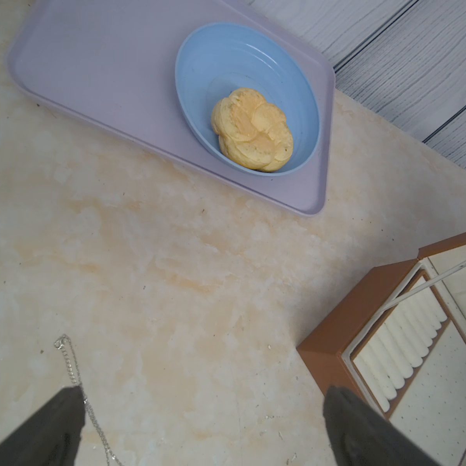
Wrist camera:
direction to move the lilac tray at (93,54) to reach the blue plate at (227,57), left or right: right
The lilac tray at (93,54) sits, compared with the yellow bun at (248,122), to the left in the photo.
